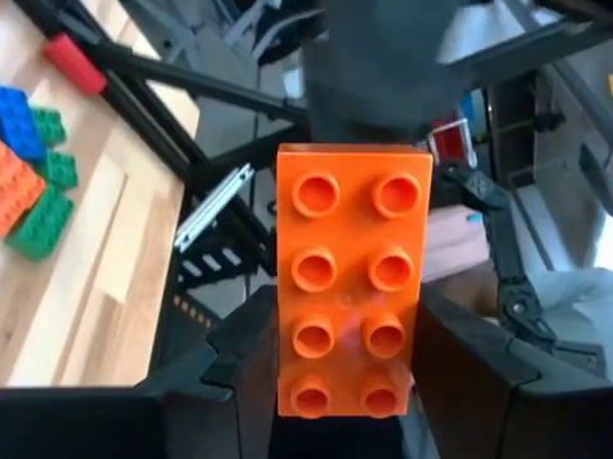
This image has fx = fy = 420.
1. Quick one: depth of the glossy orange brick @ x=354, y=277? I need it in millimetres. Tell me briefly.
The glossy orange brick @ x=354, y=277 has a depth from the camera of 97 millimeters.
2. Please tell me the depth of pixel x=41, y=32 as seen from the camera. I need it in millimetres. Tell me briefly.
Pixel x=41, y=32 is at a depth of 439 millimeters.
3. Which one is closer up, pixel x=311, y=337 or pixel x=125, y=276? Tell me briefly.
The nearer to the camera, of pixel x=311, y=337 and pixel x=125, y=276, is pixel x=311, y=337.
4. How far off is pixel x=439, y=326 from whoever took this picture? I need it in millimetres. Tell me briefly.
The distance from the camera to pixel x=439, y=326 is 81 millimeters.
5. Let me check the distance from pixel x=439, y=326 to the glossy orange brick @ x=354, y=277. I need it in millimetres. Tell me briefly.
Taking depth into account, pixel x=439, y=326 and the glossy orange brick @ x=354, y=277 are 23 millimeters apart.
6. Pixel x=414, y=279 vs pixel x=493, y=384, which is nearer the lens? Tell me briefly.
Of pixel x=493, y=384 and pixel x=414, y=279, the one nearer the lens is pixel x=493, y=384.
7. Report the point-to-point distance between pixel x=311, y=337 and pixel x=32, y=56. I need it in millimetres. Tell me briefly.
Pixel x=311, y=337 and pixel x=32, y=56 are 469 millimeters apart.
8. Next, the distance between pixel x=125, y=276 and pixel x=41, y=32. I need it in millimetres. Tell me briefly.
The straight-line distance between pixel x=125, y=276 and pixel x=41, y=32 is 274 millimeters.
